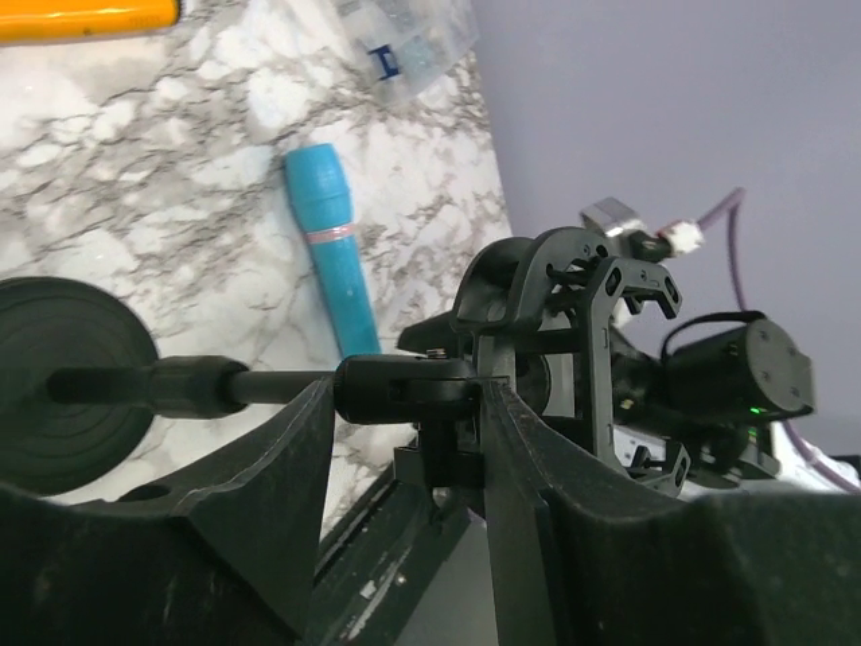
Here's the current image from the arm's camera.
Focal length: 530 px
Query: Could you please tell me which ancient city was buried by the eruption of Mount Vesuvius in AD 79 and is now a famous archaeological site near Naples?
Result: The city was Pompeii.
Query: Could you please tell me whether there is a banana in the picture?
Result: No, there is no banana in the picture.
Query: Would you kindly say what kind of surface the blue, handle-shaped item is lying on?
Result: It is lying on a white and grey marble-patterned surface.
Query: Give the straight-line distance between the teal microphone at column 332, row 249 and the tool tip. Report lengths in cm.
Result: 28.0 cm
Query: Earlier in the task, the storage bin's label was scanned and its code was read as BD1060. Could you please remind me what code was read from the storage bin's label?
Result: The code read from the storage bin's label was BD1060.
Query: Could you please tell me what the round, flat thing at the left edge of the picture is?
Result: A black disc-shaped base
